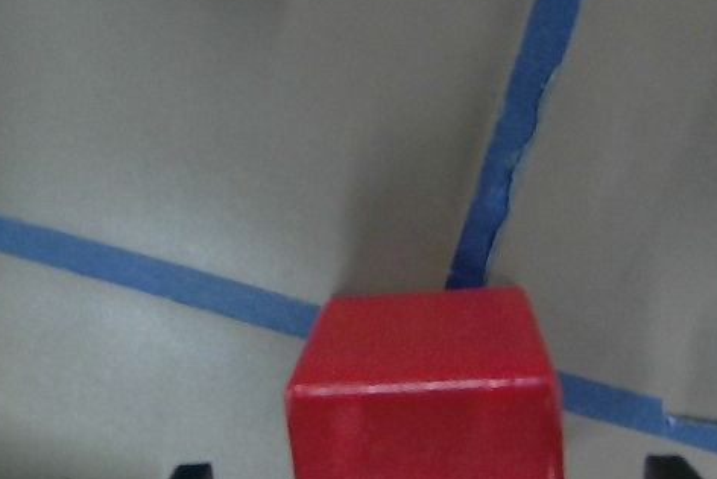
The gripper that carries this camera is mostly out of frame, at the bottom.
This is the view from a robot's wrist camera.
my fingertips and the red block at 423,450: how far apart in cm? -> roughly 3.8cm
